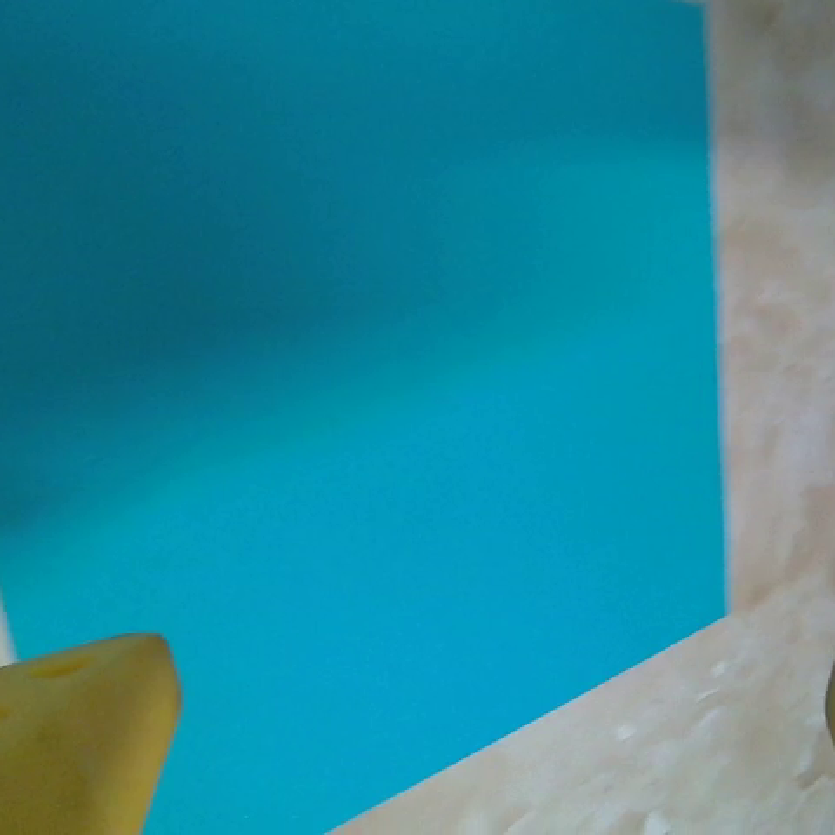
Input: right shift needed to reach the sheet at (334, 400)?
Output: No
Input: how far in front of the tool tip is the sheet at (334, 400), along the approach
[cm] Tell me briefly.
Output: Approximately 6.5 centimetres.
Input: Which way, up or down in its own camera frame, should the end effector shift to point directly at the sheet at (334, 400)? Tell me briefly.
Output: Up from the camera's view.
